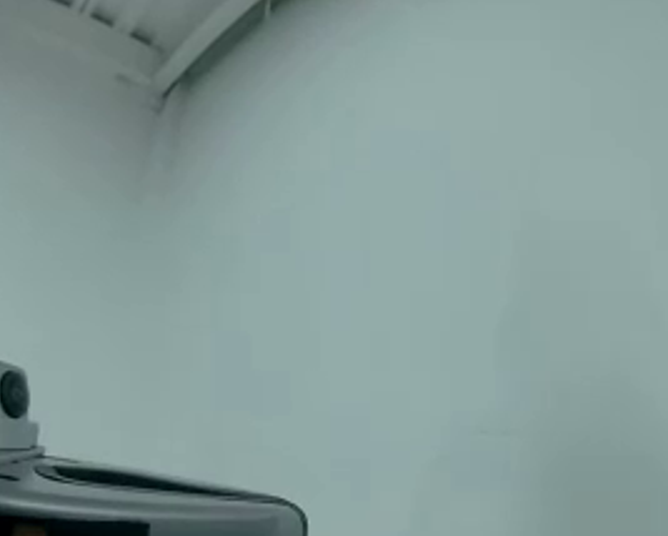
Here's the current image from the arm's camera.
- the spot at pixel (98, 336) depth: 5.5 ft
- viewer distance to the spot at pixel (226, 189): 5.1 ft
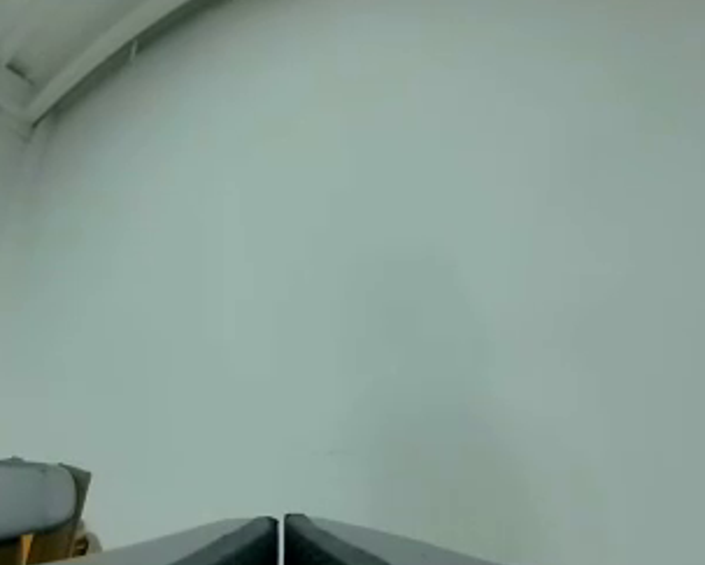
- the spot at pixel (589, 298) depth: 1.9 ft
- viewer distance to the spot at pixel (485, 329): 2.0 ft
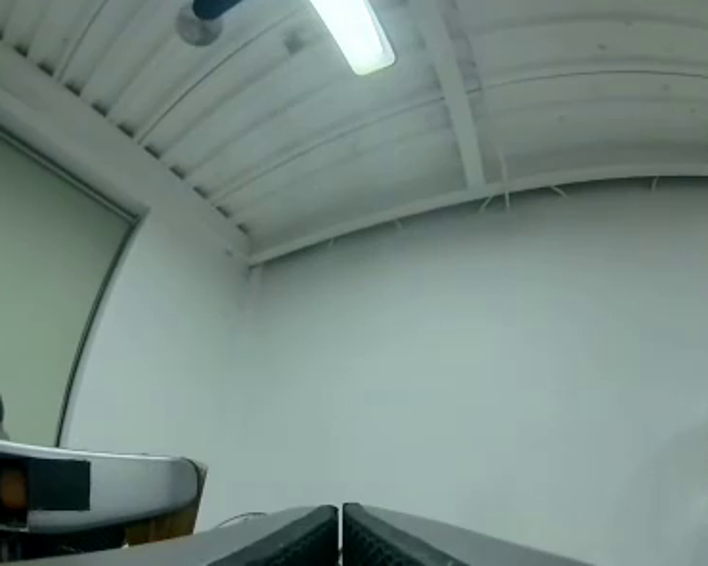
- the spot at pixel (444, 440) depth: 4.2 ft
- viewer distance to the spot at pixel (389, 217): 7.0 ft
